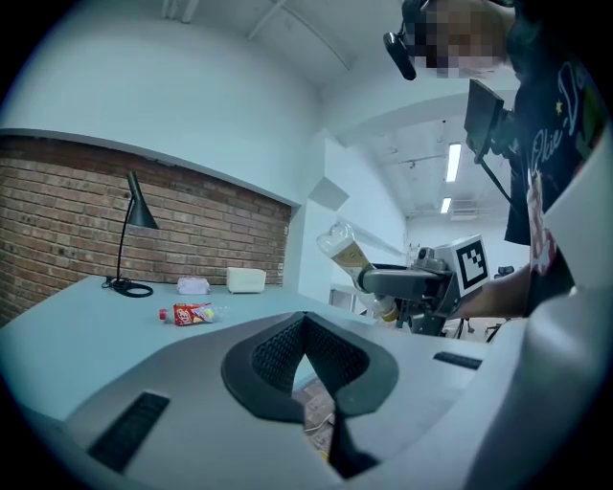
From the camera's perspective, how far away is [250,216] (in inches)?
38.16

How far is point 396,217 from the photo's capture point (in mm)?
3573

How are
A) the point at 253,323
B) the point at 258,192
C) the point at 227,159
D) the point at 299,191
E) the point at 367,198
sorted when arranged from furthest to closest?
the point at 367,198 → the point at 299,191 → the point at 258,192 → the point at 227,159 → the point at 253,323

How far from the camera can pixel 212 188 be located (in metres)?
0.78

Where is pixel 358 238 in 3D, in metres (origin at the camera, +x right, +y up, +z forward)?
(0.837, 0.042, 2.155)

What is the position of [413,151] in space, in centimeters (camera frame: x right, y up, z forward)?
(202.1, 167.5, 205.4)

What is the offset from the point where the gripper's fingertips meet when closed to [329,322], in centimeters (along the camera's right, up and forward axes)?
(0.8, -0.2, -2.1)

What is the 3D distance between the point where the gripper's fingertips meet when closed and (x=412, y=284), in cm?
11.6

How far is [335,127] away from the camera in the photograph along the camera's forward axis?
44.57 inches

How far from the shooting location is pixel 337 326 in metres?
0.08

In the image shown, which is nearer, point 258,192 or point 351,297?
point 258,192

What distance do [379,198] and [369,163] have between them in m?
0.71

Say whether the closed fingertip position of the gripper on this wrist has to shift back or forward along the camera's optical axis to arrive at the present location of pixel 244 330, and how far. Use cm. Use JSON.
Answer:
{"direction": "back", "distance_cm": 3.4}

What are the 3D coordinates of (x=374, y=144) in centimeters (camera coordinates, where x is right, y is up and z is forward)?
(126.3, 173.6, 216.2)

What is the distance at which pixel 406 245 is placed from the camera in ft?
15.60

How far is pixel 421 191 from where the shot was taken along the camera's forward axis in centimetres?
329.7

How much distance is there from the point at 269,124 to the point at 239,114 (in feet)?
0.78

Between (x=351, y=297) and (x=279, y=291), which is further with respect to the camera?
(x=351, y=297)

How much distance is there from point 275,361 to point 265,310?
1.826 feet

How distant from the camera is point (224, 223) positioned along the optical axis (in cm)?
84.4

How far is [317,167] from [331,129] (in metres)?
0.51

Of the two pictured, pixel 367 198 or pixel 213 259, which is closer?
pixel 213 259

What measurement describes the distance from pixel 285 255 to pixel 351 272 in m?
1.03

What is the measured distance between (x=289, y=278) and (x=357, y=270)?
3.245 ft

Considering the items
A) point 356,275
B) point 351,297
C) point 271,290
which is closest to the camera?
point 356,275

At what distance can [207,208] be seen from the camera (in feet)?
2.51

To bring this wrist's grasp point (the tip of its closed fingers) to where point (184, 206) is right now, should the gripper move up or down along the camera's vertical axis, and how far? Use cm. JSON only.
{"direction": "up", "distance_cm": 25.4}
